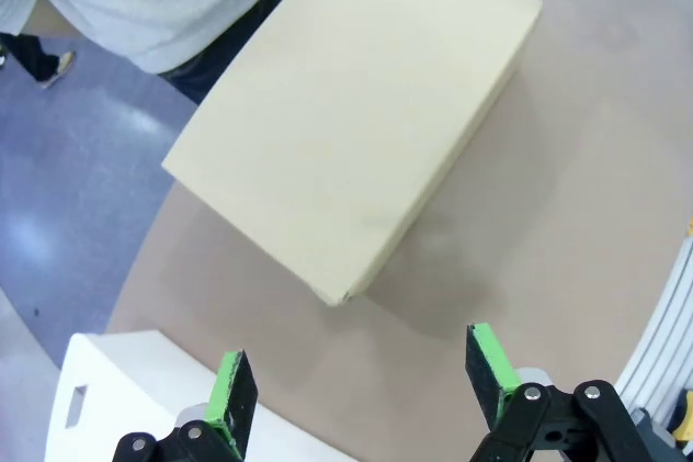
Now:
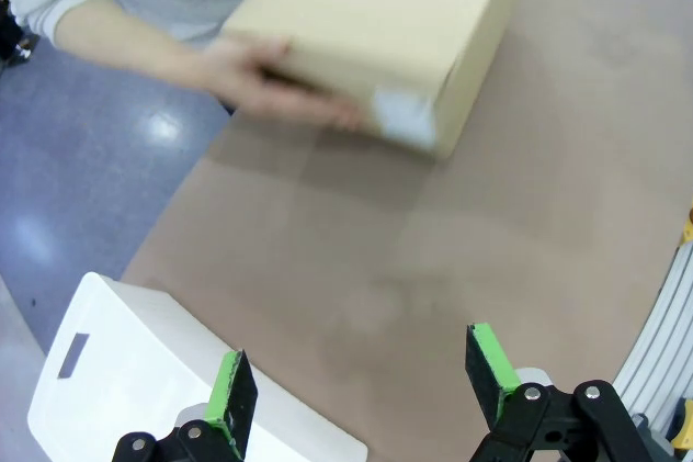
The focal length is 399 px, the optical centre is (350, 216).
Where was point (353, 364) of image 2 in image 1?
[350, 393]
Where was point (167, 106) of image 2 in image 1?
[146, 99]
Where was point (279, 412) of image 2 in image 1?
[279, 451]
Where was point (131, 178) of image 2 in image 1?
[117, 177]
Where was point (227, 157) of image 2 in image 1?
hidden
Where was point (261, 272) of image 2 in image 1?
[249, 306]
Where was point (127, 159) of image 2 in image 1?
[112, 158]
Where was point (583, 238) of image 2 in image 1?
[583, 250]
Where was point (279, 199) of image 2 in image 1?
hidden
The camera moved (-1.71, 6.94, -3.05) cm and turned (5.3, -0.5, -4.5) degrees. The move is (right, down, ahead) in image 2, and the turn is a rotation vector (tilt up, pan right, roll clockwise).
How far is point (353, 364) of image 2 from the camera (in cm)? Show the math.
Match in image 1: (350, 393)
Lens distortion: too large to triangulate
Depth ≈ 43.1 cm
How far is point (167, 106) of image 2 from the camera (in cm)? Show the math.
Match in image 1: (146, 99)
Lens distortion: too large to triangulate
Depth ≈ 172.6 cm
